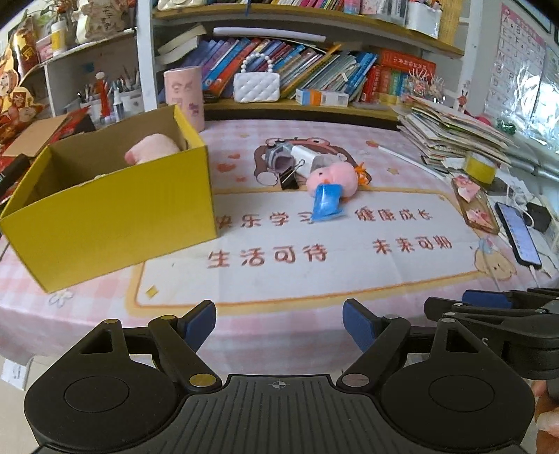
distance from camera to the box @ x=115, y=210 (centimeters) ... 21.8
distance the spot at pixel x=263, y=212 to the box @ x=115, y=210 (centimeters) ... 19.5
the spot at pixel x=336, y=115 depth estimate (centimeters) ... 68.6
the spot at pixel x=442, y=153 z distance from camera (centimeters) ... 54.4
extra depth of the spot at pixel x=195, y=119 over the spot at pixel x=58, y=221 (centimeters) ... 36.1
